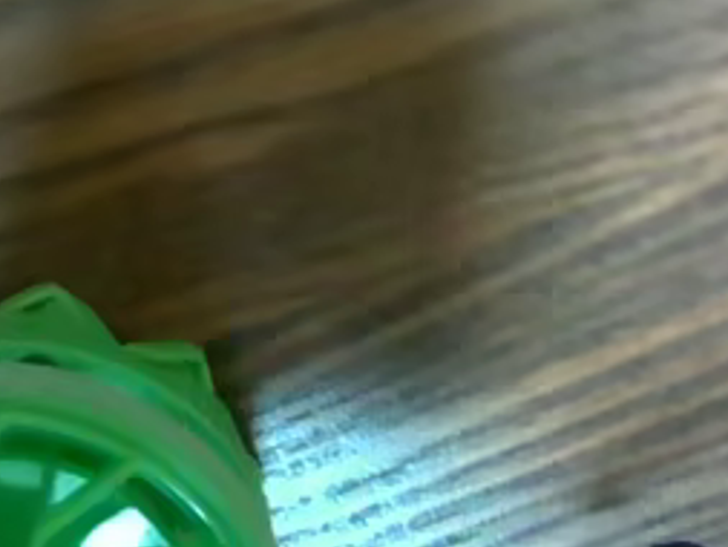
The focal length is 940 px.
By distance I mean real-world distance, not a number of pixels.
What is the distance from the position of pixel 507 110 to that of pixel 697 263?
2.7 cm

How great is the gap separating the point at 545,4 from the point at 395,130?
0.018m

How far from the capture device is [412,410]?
10.8 cm

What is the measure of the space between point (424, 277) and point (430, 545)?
3.4cm

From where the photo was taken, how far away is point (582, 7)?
9.5 cm

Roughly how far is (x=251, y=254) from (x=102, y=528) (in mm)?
33

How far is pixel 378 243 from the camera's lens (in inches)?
3.93

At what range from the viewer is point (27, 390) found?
0.077 meters

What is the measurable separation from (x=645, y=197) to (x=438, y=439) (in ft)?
0.111

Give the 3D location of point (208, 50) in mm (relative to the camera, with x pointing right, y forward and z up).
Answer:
(-15, 90, 22)

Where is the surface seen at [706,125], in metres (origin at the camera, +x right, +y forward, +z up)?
(0.033, 0.102, 0.015)

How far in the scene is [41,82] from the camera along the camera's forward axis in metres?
0.087

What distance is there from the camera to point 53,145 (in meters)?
0.090

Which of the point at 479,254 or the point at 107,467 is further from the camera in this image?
the point at 479,254

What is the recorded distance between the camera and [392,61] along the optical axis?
9.4 centimetres

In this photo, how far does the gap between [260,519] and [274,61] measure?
4.4 centimetres

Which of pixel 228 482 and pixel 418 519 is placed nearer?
pixel 228 482

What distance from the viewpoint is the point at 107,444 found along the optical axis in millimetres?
77

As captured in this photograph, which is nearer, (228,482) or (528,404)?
(228,482)

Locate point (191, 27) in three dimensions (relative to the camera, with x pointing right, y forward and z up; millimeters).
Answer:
(-17, 89, 24)

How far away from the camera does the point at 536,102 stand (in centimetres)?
9.8
